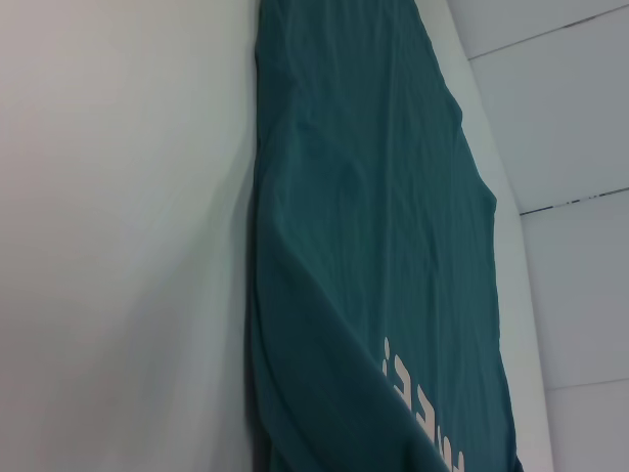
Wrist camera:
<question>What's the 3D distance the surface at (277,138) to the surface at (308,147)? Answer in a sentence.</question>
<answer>That's roughly 3.6 centimeters.</answer>
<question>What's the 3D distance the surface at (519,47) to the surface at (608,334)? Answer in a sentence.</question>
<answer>That's roughly 48.3 centimeters.</answer>
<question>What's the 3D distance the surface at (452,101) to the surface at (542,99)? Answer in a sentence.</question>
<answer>That's roughly 38.3 centimeters.</answer>
